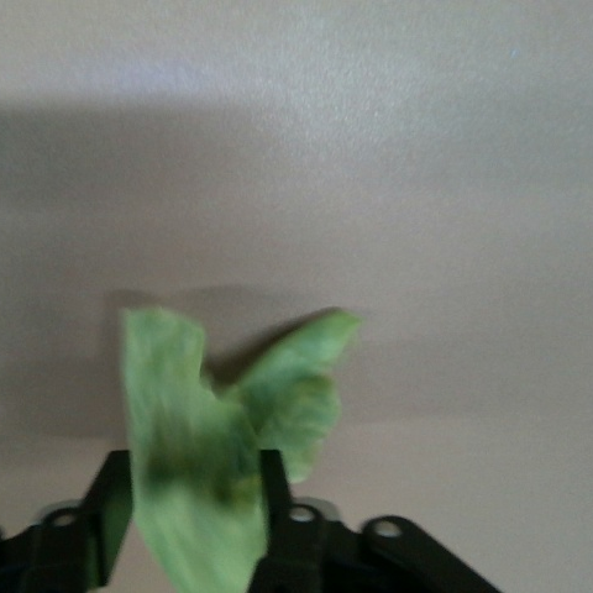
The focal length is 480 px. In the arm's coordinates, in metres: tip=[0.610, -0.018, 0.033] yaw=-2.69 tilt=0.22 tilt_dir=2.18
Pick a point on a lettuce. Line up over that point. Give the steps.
Lettuce: pixel (210, 433)
Going straight down, the gripper lands at: (195, 472)
Gap right in the image ≈ 0.006 m
Gap up in the image ≈ 0.016 m
Image right, in the arm's axes = (cos(yaw), sin(yaw)) = (cos(-2.69), sin(-2.69)) = (-0.900, -0.436)
Image up, in the arm's axes = (-sin(yaw), cos(yaw)) = (0.436, -0.900)
Move = gap right × image right + gap up × image up = 0.006 × (-0.900, -0.436) + 0.016 × (0.436, -0.900) = (0.002, -0.017) m
Target = tip + move = (0.610, -0.018) + (0.002, -0.017) = (0.612, -0.035) m
Length of the move = √(0.002² + (-0.017)²) = 0.017 m
Lined up before the move (within 0.02 m)? 0.017 < 0.02, so yes
